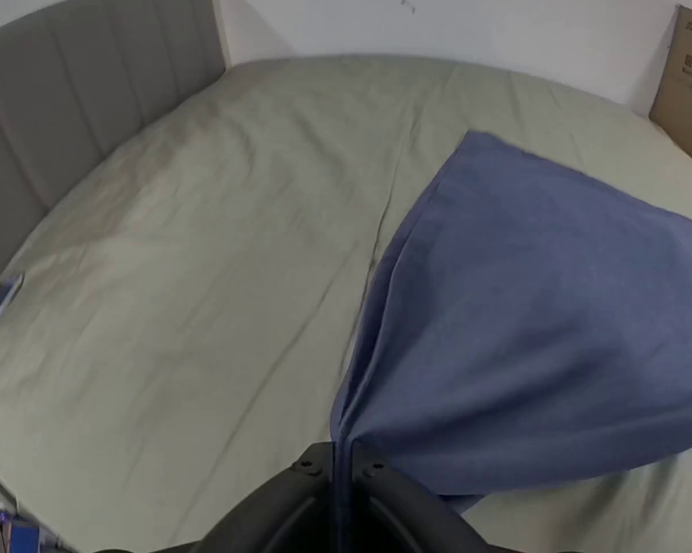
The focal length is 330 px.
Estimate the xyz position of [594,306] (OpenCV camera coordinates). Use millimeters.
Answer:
(190, 19, 203)

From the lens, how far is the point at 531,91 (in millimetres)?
655

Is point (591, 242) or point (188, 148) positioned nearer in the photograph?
point (591, 242)

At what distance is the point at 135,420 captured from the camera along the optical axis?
18.2 centimetres

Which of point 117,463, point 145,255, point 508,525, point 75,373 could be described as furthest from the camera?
point 145,255

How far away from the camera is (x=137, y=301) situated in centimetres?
25.6

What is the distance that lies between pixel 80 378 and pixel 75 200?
365mm

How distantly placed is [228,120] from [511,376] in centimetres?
57.1

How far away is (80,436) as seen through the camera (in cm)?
16.9

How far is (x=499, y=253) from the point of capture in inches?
9.81

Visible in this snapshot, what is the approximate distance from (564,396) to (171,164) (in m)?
0.529

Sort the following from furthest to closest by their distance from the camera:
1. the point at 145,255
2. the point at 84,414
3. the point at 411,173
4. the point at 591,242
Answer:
the point at 411,173 → the point at 145,255 → the point at 591,242 → the point at 84,414

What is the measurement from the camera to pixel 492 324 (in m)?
0.198

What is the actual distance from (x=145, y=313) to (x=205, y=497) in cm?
16.4

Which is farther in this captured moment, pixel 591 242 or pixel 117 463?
pixel 591 242

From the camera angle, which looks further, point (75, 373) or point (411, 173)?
point (411, 173)

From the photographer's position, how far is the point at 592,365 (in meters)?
0.169

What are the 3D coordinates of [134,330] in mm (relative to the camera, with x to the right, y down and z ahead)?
(-178, 42, 235)

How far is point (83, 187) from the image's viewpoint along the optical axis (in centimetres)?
42.9

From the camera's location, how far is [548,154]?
1.343 ft

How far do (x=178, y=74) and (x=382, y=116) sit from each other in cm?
58.7

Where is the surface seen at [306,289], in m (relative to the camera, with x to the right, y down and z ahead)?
(-0.030, 0.010, 0.253)

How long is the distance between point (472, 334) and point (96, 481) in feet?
0.902
